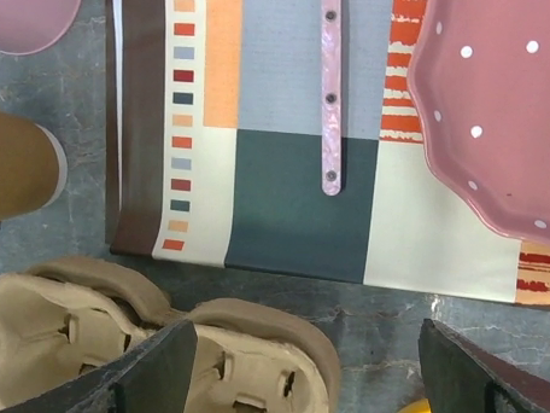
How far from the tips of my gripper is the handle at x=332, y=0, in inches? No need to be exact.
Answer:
8
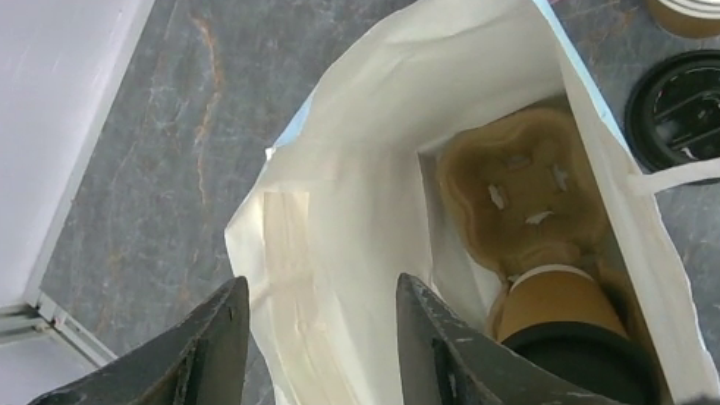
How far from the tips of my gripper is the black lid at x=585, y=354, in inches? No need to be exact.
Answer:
8
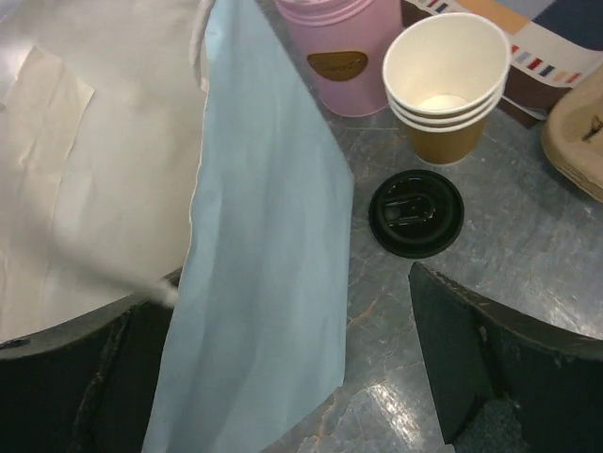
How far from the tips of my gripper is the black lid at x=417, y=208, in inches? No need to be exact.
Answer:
9
